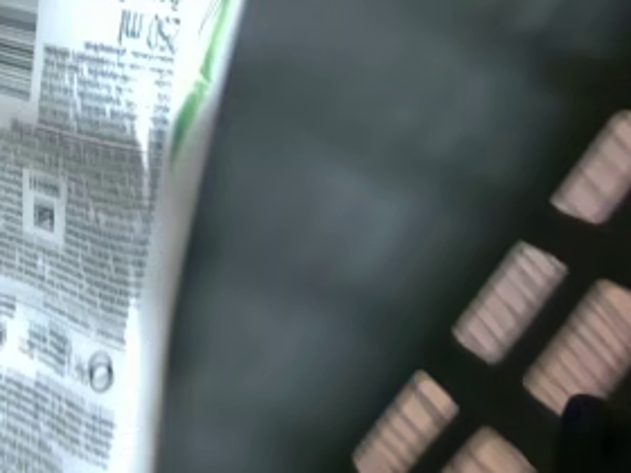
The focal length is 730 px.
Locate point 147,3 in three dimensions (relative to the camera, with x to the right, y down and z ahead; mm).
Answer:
(-27, -37, 112)

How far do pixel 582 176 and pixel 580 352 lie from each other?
4.3 centimetres

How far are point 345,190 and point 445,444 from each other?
0.194 feet

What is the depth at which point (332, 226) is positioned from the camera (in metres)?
0.178

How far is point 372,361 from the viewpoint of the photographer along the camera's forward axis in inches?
7.34

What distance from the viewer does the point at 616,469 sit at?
86 mm

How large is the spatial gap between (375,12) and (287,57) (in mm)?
23

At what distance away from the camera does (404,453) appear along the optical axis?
0.172 m

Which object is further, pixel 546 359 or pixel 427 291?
pixel 427 291

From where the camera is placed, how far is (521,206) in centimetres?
18.5

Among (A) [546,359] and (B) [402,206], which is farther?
(B) [402,206]

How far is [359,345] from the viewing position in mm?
186

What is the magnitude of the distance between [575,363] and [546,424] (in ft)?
0.043

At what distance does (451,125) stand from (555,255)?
3.7 cm

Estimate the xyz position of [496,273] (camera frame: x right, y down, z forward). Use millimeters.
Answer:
(40, 8, 181)

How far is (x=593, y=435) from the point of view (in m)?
0.094

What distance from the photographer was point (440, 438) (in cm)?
16.8

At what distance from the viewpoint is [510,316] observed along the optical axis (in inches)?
6.79

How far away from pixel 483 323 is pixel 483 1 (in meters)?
0.074

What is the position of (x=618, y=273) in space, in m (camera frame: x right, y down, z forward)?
(0.058, 0.007, 0.160)
